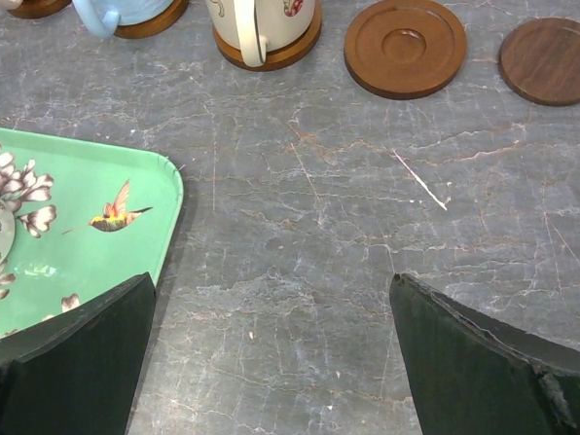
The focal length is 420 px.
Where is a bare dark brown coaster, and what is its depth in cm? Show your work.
Pixel: (405, 43)
Opposite edges: (344, 49), (465, 49)
Span in the image = 465 − 344 = 121 px
Physical span ≈ 10.8 cm
Depth = focal length × physical span / span in the image = 420 × 10.8 / 121 = 37.5 cm
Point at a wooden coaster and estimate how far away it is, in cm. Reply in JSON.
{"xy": [554, 55], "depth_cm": 36.5}
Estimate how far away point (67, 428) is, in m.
0.089
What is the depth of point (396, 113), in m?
0.375
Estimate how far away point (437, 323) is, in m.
0.106
